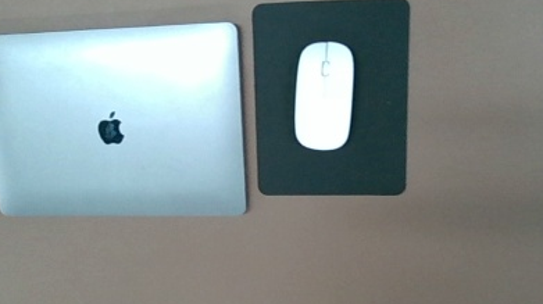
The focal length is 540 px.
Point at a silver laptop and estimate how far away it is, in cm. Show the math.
Pixel: (114, 122)
Edges: (105, 30), (116, 214)
Apparent size = √((116 − 105)² + (214 − 30)²) = 184 px
True size ≈ 21.0 cm
Depth = focal length × true size ÷ apparent size = 540 × 21.0 ÷ 184 = 61.6 cm
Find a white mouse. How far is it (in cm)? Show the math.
Pixel: (324, 95)
Edges: (321, 150), (326, 42)
Apparent size = √((326 − 321)² + (150 − 42)²) = 108 px
True size ≈ 11.3 cm
Depth = focal length × true size ÷ apparent size = 540 × 11.3 ÷ 108 = 56.5 cm
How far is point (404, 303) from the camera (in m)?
0.622
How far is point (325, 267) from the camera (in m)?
0.623
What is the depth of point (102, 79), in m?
0.599
